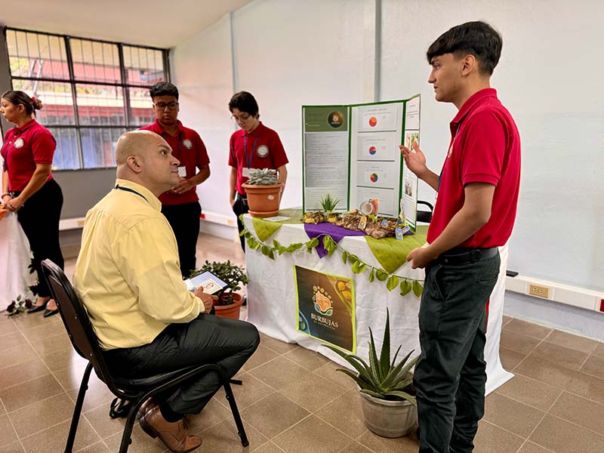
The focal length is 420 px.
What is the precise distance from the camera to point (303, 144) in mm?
2645

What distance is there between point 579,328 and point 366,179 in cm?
184

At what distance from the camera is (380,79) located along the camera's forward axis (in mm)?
3889

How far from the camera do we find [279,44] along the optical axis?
16.0ft

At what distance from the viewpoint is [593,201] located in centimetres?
274

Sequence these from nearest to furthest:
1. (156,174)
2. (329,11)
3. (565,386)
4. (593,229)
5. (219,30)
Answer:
(156,174), (565,386), (593,229), (329,11), (219,30)

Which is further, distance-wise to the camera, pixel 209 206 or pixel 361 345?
pixel 209 206

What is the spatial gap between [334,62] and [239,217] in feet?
7.11

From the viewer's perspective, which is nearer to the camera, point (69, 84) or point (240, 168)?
point (240, 168)

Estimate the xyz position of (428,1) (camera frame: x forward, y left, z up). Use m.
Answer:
(3.39, -1.01, 1.80)

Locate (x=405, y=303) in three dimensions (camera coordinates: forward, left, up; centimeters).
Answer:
(210, -51, -38)

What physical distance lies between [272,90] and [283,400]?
3.87 metres

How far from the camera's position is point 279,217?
278cm

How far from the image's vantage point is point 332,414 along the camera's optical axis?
2.07 metres

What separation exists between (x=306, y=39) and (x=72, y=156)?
13.2 feet

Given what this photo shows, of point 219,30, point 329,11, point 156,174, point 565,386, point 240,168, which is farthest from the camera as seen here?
point 219,30

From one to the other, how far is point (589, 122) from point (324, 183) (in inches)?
68.2

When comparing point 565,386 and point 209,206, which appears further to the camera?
point 209,206

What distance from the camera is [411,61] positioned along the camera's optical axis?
3.60 m

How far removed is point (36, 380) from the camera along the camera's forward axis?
247 cm

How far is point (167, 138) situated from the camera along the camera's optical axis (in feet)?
10.1

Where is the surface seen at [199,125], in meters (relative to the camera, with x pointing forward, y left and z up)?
(6.65, 1.61, 1.59)

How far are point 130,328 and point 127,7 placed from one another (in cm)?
473
